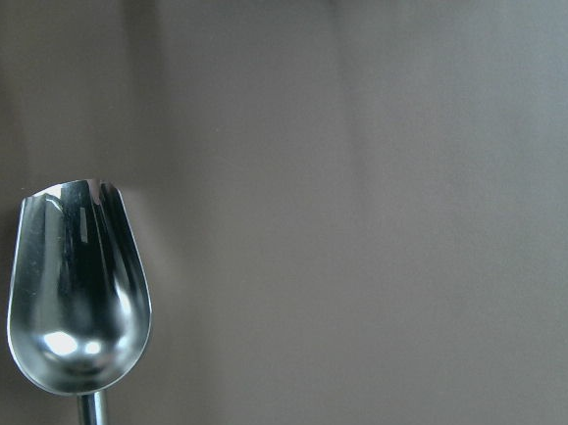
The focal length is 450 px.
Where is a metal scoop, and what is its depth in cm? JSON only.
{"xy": [78, 306], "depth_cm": 31.4}
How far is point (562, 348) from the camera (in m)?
0.34
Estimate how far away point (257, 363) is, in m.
0.34
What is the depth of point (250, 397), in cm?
34.4
